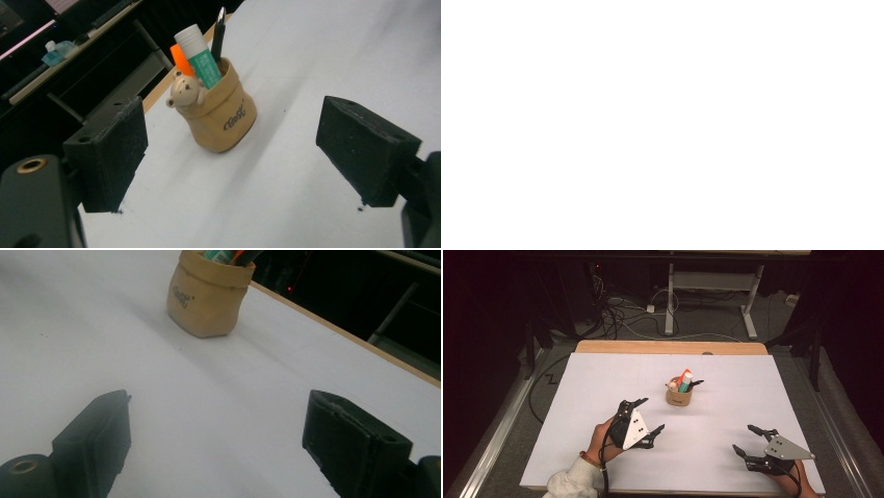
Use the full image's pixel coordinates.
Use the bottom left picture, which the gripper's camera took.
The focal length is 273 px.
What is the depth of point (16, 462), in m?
0.07
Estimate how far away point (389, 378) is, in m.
0.33
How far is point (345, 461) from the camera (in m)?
0.08
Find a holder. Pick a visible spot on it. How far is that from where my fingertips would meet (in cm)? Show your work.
Where the fingertips would meet: pixel (217, 416), depth: about 11.2 cm
Holder: pixel (206, 293), depth: about 26.0 cm
Forward = object depth - fingertip depth = 26.0 - 11.2 = 14.8 cm
Right of the fingertips: about 0.2 cm
Down from the fingertips: about -10.9 cm
Straight-line distance = sqrt(forward^2 + right^2 + down^2) = sqrt(14.8^2 + 0.2^2 + (-10.9)^2) = 18.4 cm
